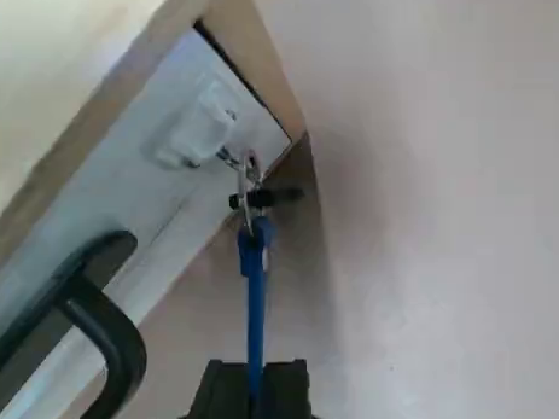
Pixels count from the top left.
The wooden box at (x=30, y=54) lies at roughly 8.5 cm from the camera.
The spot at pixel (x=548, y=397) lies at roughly 26.6 cm from the camera.
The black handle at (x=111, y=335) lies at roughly 12.9 cm from the camera.
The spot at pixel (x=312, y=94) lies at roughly 28.4 cm from the camera.
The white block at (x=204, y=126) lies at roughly 12.5 cm from the camera.
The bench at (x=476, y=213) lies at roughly 27.1 cm from the camera.
